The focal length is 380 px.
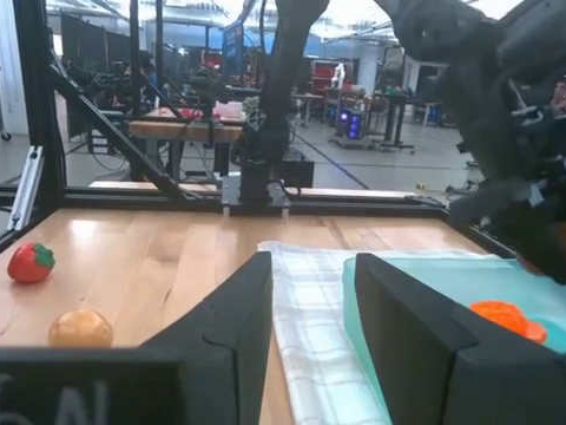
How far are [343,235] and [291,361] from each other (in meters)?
0.331

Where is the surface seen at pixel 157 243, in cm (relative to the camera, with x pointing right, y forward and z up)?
(-18.3, 55.1, -4.5)

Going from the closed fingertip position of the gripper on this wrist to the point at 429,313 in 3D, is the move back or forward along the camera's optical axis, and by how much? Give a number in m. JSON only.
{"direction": "back", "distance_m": 0.039}

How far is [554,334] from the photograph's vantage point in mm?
403

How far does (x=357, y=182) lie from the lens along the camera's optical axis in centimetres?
376.2

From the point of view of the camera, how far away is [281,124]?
2.130 ft

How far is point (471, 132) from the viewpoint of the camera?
1.179 feet

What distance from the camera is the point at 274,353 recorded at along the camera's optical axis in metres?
0.349

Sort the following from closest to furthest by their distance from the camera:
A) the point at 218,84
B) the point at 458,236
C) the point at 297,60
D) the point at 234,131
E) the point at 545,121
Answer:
1. the point at 545,121
2. the point at 297,60
3. the point at 458,236
4. the point at 234,131
5. the point at 218,84

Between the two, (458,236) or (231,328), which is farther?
(458,236)

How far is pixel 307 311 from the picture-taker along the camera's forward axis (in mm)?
407

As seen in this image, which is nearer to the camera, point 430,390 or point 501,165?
point 430,390

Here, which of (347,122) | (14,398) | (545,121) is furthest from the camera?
(347,122)

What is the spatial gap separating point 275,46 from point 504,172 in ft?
1.282

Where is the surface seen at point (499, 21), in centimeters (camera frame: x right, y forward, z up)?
(19.5, 34.7, 17.2)

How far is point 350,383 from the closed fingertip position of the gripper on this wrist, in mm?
253

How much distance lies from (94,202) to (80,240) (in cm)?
14.2

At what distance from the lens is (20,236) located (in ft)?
1.782

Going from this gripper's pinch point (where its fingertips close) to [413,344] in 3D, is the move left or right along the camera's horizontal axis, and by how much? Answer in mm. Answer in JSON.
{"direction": "right", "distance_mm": 18}

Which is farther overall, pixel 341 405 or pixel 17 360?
pixel 341 405

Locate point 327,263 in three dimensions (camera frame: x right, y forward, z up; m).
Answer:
(0.059, 0.520, -0.069)

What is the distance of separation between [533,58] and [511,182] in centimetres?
10.2

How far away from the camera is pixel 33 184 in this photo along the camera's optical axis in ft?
1.925

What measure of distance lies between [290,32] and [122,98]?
6.222 feet

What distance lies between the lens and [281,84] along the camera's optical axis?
2.013 feet

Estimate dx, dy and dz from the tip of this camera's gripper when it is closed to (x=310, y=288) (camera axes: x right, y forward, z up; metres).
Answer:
(0.026, 0.344, -0.072)
